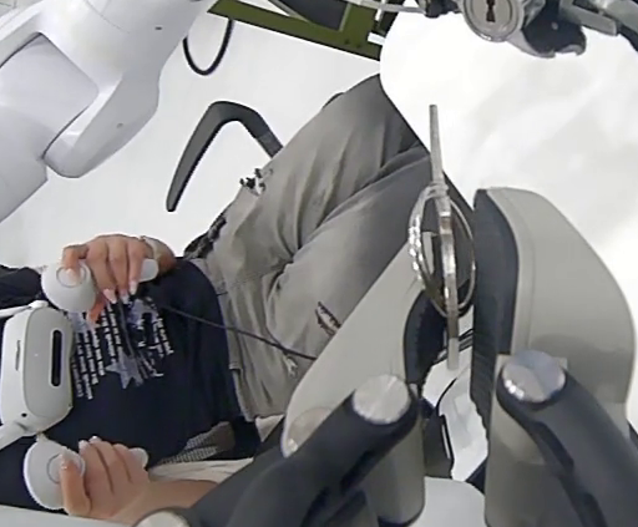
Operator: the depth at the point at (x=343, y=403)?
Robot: 0.088 metres or so.
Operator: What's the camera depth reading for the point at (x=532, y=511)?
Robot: Roughly 0.081 metres.
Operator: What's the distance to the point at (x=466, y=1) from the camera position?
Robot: Estimated at 0.151 metres.
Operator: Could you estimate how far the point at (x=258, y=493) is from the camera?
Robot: I'd estimate 0.077 metres.
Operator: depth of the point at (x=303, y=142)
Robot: 0.949 metres from the camera.
